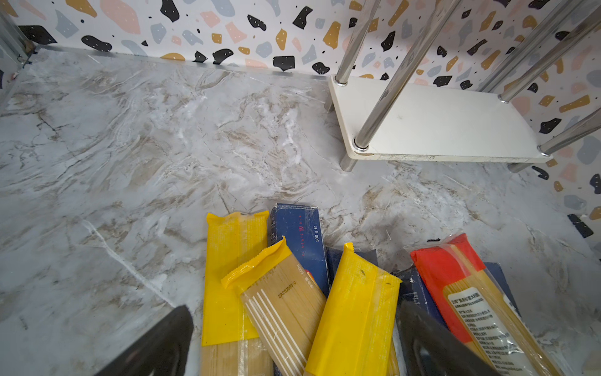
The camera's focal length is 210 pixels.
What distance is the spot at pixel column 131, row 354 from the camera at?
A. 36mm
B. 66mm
B

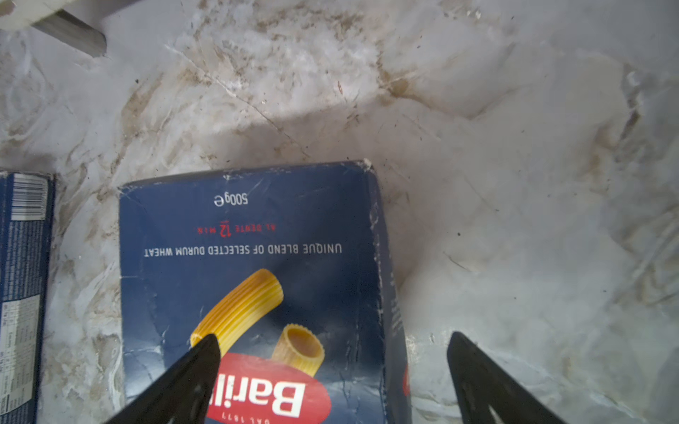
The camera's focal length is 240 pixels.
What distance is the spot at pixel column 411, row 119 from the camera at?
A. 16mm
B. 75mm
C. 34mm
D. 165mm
D

